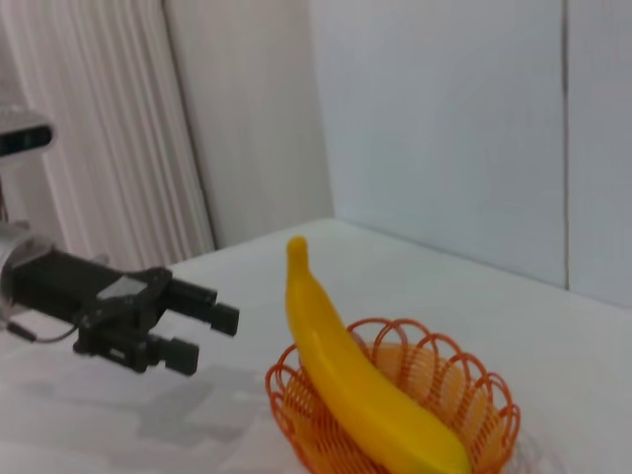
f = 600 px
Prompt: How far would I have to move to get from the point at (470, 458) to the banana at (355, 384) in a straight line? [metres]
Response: 0.075 metres

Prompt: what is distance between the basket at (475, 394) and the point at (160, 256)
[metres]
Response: 1.438 metres

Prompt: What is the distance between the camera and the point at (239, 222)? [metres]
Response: 1.527 metres

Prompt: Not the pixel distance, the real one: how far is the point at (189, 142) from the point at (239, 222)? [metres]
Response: 0.296 metres

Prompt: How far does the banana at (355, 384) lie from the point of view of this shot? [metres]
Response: 0.353 metres

